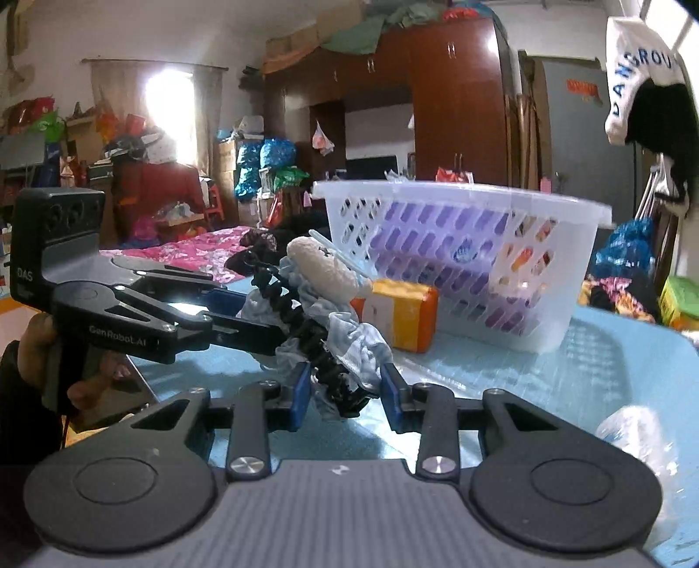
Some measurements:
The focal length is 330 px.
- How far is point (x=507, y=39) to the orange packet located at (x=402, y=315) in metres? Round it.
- 3.3 metres.
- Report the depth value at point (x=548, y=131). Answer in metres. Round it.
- 2.0 metres.
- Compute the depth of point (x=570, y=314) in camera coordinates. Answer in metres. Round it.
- 0.2 metres.
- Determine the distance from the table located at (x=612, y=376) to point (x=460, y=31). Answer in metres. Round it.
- 2.8 metres.
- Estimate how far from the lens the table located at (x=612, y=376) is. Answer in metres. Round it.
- 0.2 metres.
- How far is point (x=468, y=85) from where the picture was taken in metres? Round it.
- 2.0 metres.
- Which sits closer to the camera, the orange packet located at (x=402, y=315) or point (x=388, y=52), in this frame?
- The orange packet located at (x=402, y=315).
